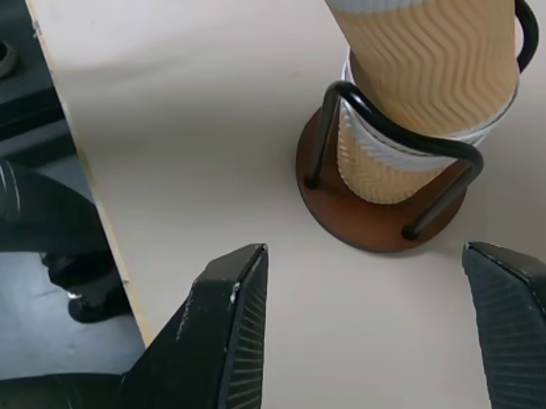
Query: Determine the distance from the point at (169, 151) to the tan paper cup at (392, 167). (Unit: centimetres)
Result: About 14.9 centimetres
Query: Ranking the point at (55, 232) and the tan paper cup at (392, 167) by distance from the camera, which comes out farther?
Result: The point at (55, 232)
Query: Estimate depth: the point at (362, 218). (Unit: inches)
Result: About 11.7 inches
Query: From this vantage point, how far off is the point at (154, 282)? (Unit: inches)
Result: About 11.8 inches
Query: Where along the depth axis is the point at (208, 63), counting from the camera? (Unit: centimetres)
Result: About 34.4 centimetres
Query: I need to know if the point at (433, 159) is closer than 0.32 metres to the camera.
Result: Yes
